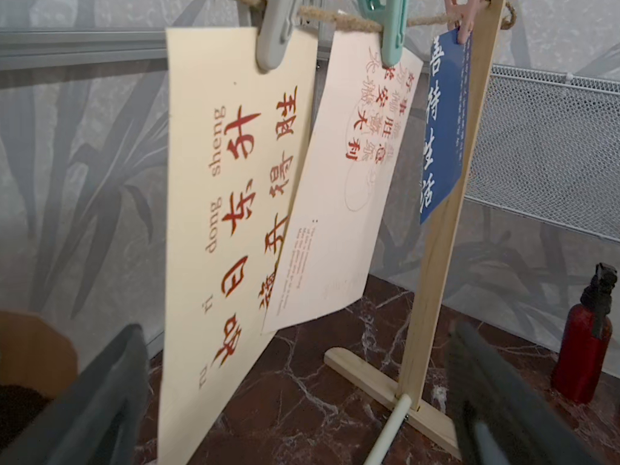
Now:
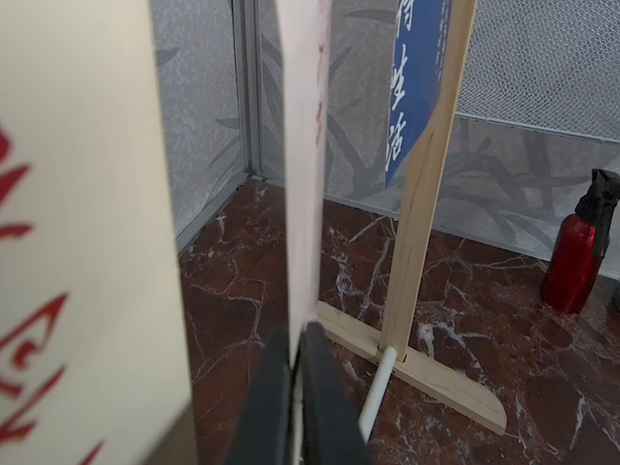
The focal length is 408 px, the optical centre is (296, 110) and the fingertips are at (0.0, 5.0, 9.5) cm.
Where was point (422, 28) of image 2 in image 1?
[444, 119]
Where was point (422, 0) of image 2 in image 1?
[444, 102]
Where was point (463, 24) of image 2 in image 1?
[473, 121]
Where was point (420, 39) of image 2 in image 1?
[443, 126]
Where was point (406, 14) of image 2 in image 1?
[433, 109]
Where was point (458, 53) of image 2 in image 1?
[470, 142]
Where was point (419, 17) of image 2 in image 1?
[442, 112]
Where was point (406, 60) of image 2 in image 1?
[434, 138]
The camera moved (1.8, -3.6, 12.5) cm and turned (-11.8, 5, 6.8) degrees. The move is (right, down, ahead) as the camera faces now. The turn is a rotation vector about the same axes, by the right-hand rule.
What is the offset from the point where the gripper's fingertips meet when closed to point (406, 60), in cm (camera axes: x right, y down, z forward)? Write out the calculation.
Match in image 1: (434, 138)
Lens distortion: small, but non-square pixels can throw off triangulation
Estimated depth ~ 20.7 cm
Right of the camera = (x - centre x) * depth / focal length = (406 - 296) * 20.7 / 408 = 5.6 cm
Down from the camera = (y - centre y) * depth / focal length = (60 - 110) * 20.7 / 408 = -2.5 cm
From the fingertips = (right, down, depth) - fingertips = (5.6, -2.5, 20.7) - (0.0, 5.0, 9.5) = (5.6, -7.5, 11.2) cm
Is that point where the fingertips would close? no
